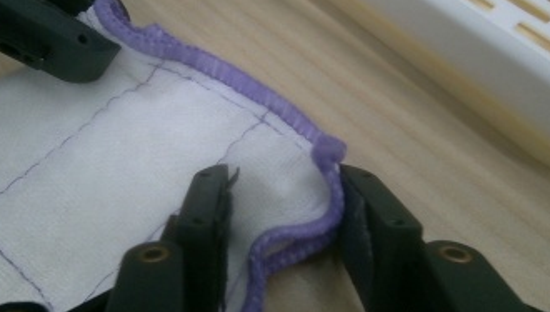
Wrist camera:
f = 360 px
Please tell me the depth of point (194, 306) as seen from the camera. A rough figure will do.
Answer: From the lens, point (194, 306) is about 7 centimeters away.
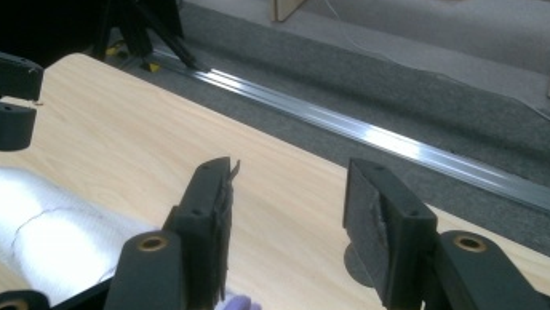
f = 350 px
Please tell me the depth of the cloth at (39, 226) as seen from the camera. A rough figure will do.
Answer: From the lens, the cloth at (39, 226) is about 13 centimeters away.
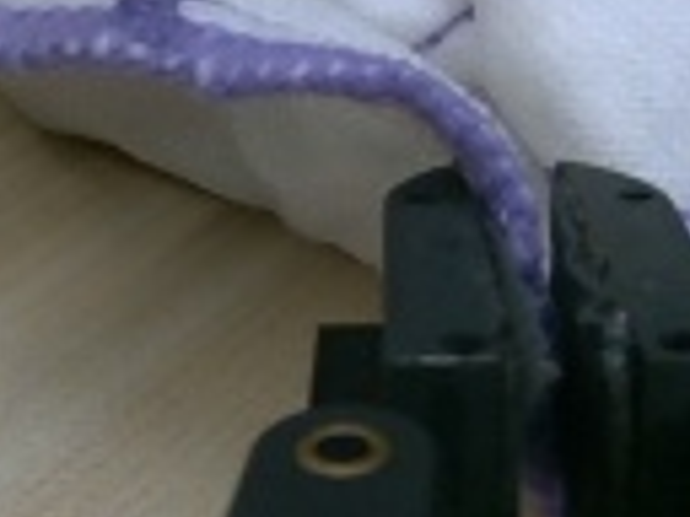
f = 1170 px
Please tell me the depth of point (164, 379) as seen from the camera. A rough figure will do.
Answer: From the lens, point (164, 379) is about 13 centimeters away.
